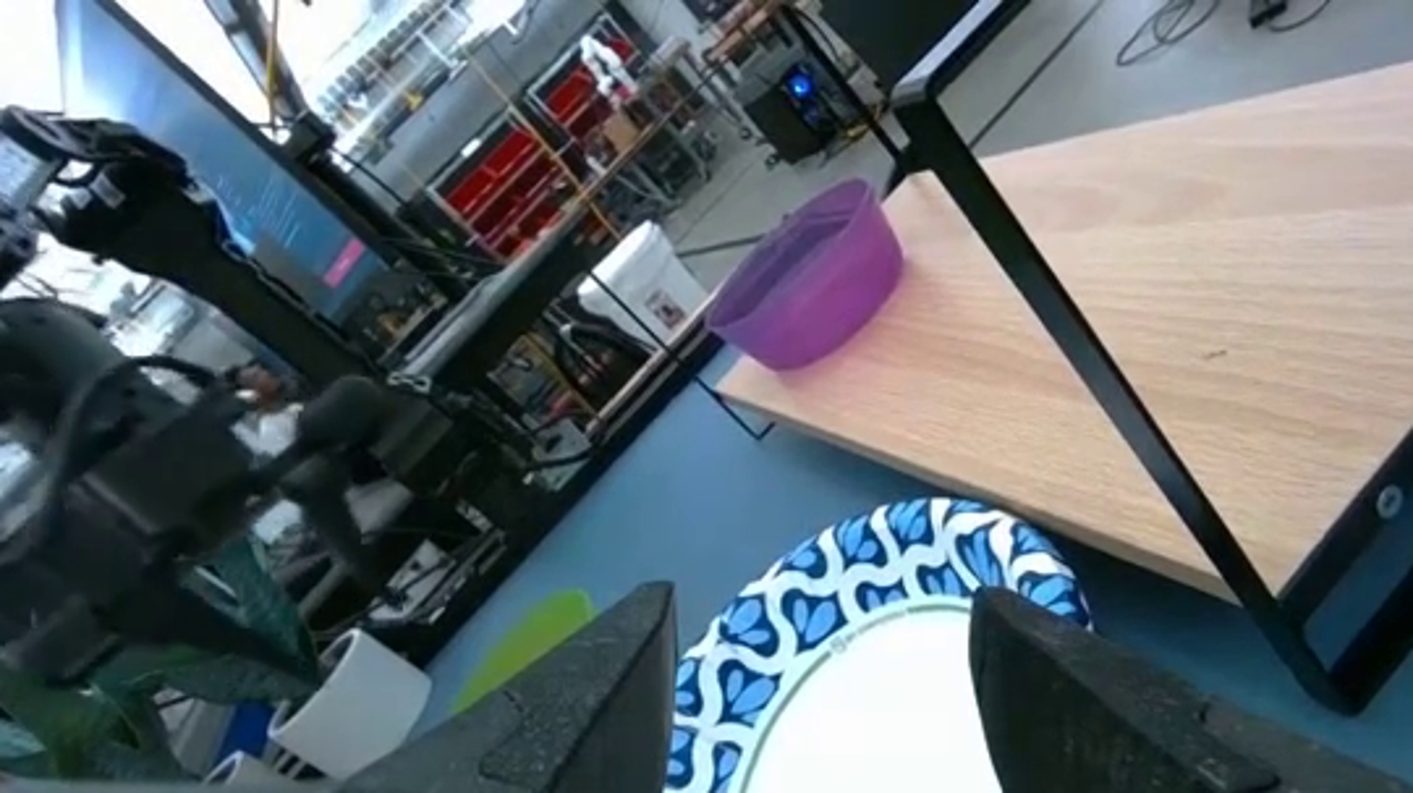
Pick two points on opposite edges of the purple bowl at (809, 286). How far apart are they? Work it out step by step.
Real size ~ 10.5 cm
Opposite edges: (746, 350), (882, 213)
Size in the image = sqrt((882 - 746)**2 + (350 - 213)**2) = 193 px
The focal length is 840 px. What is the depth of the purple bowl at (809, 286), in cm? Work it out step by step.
Depth = focal length * real size / size in the image = 840 * 10.5 / 193 = 45.7 cm
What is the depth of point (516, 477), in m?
0.77
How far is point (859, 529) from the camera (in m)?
0.32
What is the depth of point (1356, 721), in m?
0.21
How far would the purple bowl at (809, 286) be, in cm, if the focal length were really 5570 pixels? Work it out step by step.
Depth = focal length * real size / size in the image = 5570 * 10.5 / 193 = 303.0 cm
